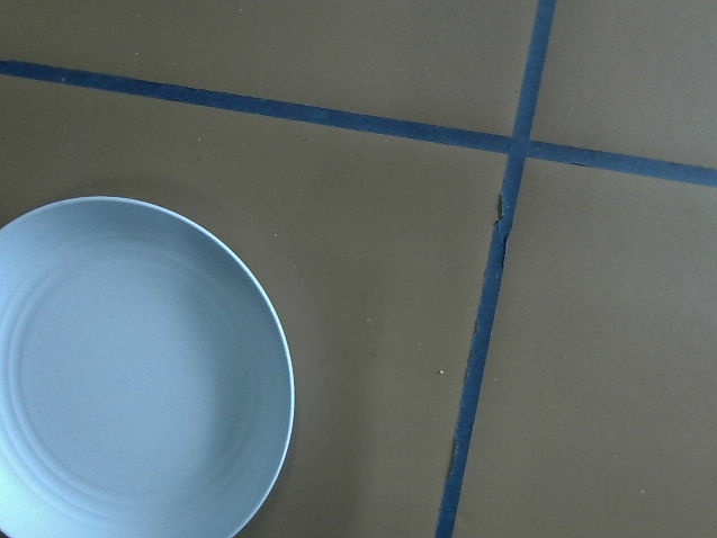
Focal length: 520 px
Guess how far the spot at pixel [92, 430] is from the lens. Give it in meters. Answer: approx. 0.330m
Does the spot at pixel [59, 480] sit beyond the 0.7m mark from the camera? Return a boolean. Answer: false
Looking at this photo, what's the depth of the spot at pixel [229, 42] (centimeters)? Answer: approx. 31.8cm
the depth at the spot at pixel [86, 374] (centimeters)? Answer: approx. 32.9cm
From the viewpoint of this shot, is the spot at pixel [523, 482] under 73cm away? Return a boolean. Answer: true
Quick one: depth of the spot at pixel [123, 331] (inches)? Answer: approx. 12.8in
